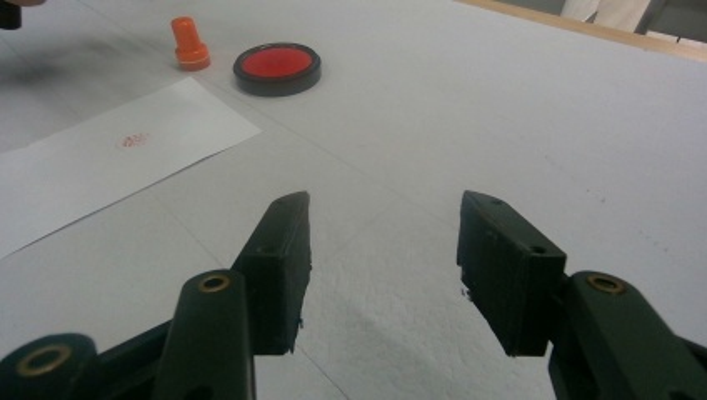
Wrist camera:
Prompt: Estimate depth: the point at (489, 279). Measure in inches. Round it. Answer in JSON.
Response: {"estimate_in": 3}

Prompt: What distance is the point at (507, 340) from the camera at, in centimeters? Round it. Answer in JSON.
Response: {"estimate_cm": 8}

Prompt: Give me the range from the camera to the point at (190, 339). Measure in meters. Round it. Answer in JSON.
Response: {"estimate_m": 0.06}

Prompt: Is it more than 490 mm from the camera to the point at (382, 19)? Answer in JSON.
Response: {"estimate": false}

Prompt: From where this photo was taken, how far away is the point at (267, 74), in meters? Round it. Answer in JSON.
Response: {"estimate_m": 0.27}

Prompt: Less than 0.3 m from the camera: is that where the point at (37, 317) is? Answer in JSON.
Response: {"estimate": true}

